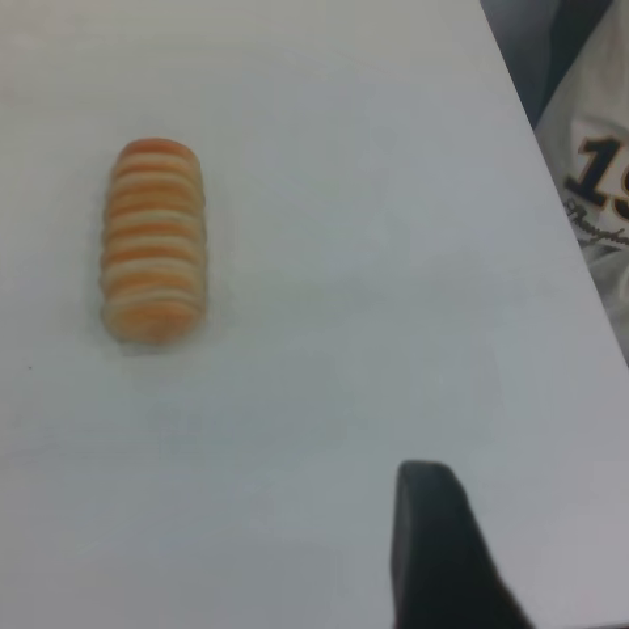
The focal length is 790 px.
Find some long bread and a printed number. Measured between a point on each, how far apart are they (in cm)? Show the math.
Long bread: at (153, 241), depth ≈ 47.0 cm
Printed number: at (609, 195), depth ≈ 65.6 cm
Gap across the image ≈ 35.8 cm
Depth gap = 65.6 − 47.0 = 18.6 cm
Straight-line distance = √(gap across the image² + depth gap²) = √(35.8² + 18.6²) = 40.3 cm
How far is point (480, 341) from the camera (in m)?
0.49
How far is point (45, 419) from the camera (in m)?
0.45
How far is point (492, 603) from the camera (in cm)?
8.7
